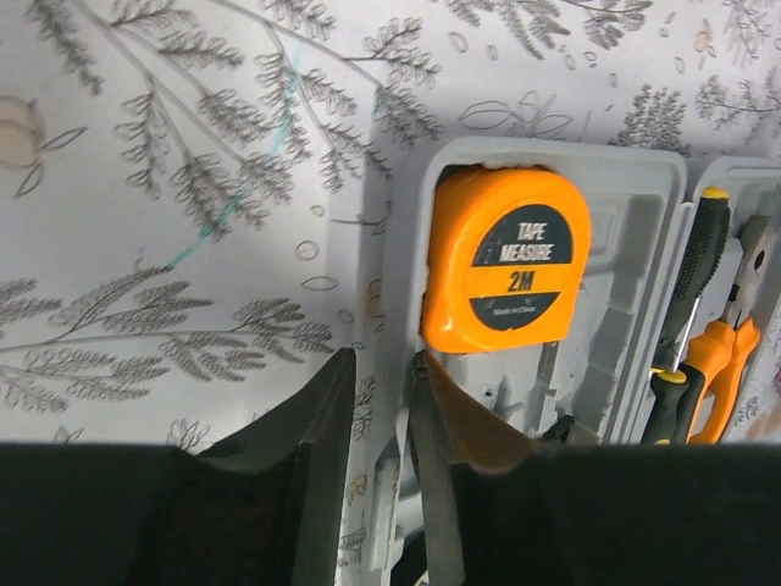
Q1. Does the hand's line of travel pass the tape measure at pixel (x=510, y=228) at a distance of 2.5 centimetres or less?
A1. Nope.

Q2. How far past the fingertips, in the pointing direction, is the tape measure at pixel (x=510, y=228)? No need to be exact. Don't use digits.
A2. Two centimetres.

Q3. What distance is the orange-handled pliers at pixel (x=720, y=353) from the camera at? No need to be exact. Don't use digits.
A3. Twenty-four centimetres.

